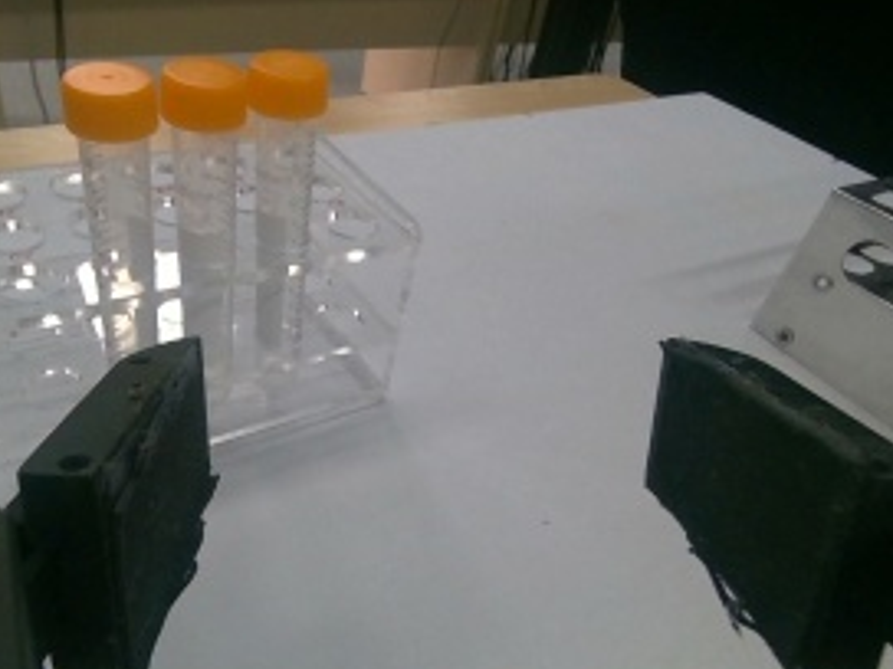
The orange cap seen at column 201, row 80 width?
Around 1.9 centimetres.
